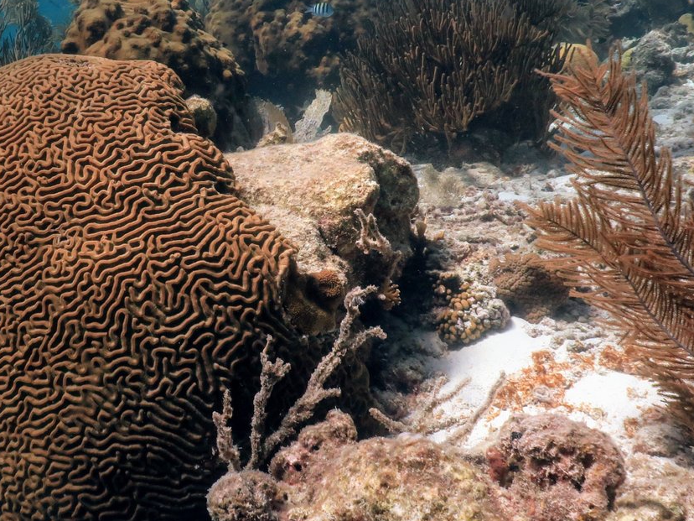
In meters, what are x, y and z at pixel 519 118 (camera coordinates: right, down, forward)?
(2.11, -1.87, 7.67)

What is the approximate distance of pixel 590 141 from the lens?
125 inches

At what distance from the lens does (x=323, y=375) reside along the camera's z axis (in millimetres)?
3343

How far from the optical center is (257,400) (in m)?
3.13

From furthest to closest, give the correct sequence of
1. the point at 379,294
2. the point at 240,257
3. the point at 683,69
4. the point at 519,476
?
the point at 683,69 > the point at 379,294 > the point at 240,257 > the point at 519,476

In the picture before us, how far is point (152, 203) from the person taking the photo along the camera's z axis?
3628 mm

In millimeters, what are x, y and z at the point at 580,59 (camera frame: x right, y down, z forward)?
(1150, -1052, 3098)

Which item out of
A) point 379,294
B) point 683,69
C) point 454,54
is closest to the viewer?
point 379,294

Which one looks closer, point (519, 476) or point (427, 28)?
point (519, 476)

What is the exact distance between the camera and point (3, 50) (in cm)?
776

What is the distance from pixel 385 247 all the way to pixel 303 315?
1.00 m

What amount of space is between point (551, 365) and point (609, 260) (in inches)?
48.0

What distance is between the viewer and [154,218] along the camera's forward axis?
3559mm

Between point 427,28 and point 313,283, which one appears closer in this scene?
point 313,283

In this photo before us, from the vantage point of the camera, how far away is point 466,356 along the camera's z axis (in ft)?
15.1

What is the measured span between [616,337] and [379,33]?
18.3 feet

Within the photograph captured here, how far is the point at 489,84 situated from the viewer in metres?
7.34

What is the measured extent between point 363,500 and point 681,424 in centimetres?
182

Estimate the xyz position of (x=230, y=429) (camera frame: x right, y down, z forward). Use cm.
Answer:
(-71, 98, 334)

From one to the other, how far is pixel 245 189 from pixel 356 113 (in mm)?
4073

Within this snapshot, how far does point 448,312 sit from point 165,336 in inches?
94.3

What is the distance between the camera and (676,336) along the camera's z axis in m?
3.23
